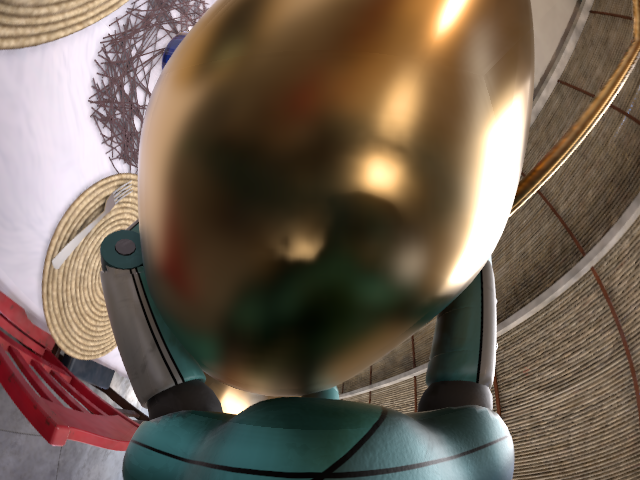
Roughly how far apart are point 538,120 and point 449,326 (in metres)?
2.33

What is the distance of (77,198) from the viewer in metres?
0.20

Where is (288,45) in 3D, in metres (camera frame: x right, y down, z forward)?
(-0.003, -0.021, 0.020)

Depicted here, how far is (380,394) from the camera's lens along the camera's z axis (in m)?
2.36

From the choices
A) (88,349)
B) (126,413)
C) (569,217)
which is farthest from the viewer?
(569,217)

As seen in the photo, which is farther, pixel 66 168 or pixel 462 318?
pixel 66 168

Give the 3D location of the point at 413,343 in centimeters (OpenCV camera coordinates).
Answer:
(95.7, 106.0, 219.3)

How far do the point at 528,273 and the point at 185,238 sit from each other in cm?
184.2

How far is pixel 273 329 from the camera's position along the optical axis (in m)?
0.04

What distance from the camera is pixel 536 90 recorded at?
3.809 feet

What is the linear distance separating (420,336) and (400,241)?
2539mm

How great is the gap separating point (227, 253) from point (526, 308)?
168.4cm

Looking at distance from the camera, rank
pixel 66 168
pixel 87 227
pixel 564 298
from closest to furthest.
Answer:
pixel 66 168 → pixel 87 227 → pixel 564 298

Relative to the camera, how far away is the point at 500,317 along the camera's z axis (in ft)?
4.32

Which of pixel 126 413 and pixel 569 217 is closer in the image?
pixel 126 413

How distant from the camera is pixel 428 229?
0.085ft

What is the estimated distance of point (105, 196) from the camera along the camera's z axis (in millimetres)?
267

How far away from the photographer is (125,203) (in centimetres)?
32.5

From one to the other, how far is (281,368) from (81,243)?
0.39 m

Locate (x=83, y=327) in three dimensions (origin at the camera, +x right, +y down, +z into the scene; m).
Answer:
(-0.398, 0.147, 0.247)

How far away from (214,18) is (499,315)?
1.93 metres

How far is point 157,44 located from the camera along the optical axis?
0.23 metres
